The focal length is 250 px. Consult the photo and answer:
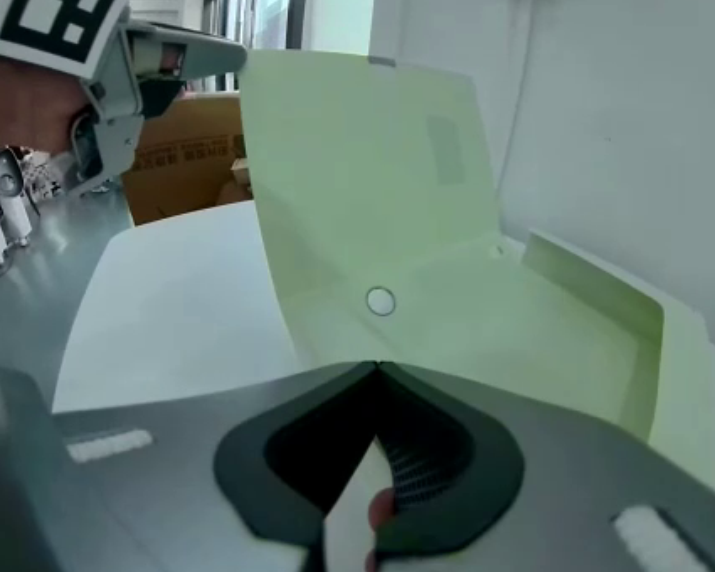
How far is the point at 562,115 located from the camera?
279 millimetres

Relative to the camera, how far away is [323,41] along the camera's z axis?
0.959 metres

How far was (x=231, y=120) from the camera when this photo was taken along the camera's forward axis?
2.090 ft

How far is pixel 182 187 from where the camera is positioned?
65.5cm

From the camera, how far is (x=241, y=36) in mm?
1447

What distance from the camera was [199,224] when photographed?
0.388m

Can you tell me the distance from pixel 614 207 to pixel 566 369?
30.4 centimetres

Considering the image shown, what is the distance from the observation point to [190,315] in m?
0.245

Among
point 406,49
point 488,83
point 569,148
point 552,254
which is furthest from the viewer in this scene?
point 406,49

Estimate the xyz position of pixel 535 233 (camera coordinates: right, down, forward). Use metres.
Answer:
(0.229, -0.061, 0.279)

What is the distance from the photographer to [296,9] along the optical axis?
0.924m

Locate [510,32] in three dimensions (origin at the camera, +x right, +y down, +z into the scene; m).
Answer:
(0.266, -0.434, 0.264)

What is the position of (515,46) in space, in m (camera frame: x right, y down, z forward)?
(0.273, -0.406, 0.272)

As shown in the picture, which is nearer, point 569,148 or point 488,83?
point 569,148

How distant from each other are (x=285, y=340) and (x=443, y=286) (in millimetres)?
168

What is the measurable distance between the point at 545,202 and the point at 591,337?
10.53 inches

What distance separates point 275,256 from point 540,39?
1.744 feet

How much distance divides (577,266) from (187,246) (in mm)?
514

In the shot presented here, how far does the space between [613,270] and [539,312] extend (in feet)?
0.332

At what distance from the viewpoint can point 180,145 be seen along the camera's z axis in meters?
0.579

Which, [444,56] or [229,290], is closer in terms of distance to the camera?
[229,290]

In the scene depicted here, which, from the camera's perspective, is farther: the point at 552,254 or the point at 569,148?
the point at 569,148

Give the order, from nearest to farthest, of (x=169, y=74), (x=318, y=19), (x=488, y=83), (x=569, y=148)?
(x=169, y=74) → (x=569, y=148) → (x=488, y=83) → (x=318, y=19)
